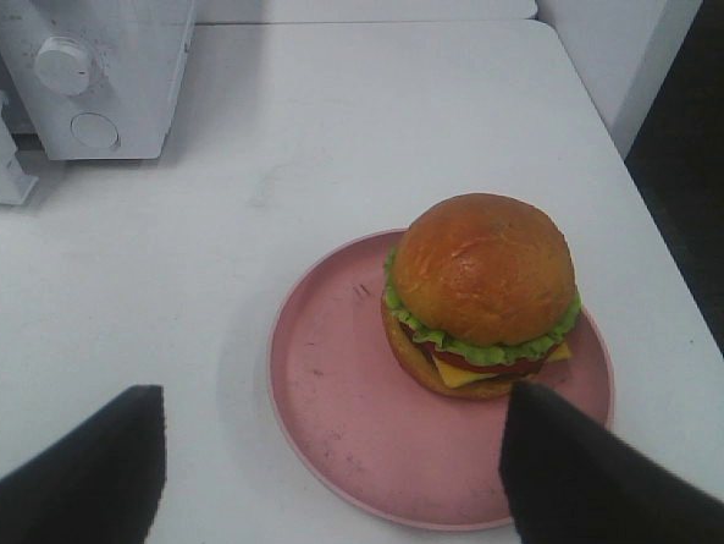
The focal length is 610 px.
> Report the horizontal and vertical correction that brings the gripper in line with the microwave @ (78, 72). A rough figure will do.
left: 172mm and up: 47mm
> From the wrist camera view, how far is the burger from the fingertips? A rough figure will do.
about 222mm
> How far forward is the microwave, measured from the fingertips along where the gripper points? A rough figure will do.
about 355mm
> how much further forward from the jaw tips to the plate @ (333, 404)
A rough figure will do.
about 225mm
